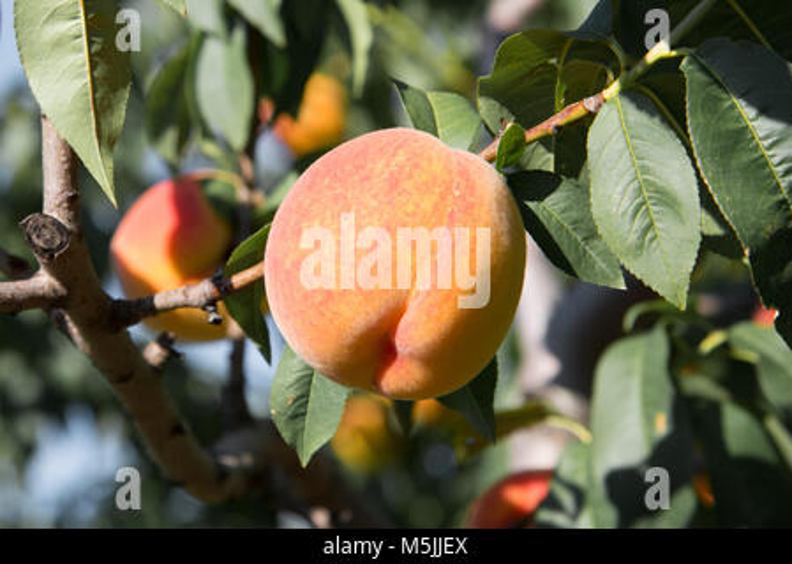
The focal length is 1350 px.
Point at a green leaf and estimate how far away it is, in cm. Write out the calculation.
Position in the image: (644, 194)
Opposite edges: (620, 96), (679, 307)
Apparent span = sqrt((679 - 620)^2 + (307 - 96)^2) = 219 px
Actual span ≈ 6.4 cm
Distance = focal length * actual span / apparent span = 1350 * 6.4 / 219 = 39.5 cm
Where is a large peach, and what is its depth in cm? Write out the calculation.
Position in the image: (399, 284)
Opposite edges: (378, 390), (417, 133)
Apparent span = sqrt((417 - 378)^2 + (390 - 133)^2) = 260 px
Actual span ≈ 7.6 cm
Distance = focal length * actual span / apparent span = 1350 * 7.6 / 260 = 39.5 cm
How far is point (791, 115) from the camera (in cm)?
37.9
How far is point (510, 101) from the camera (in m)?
0.441
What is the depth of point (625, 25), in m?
0.417
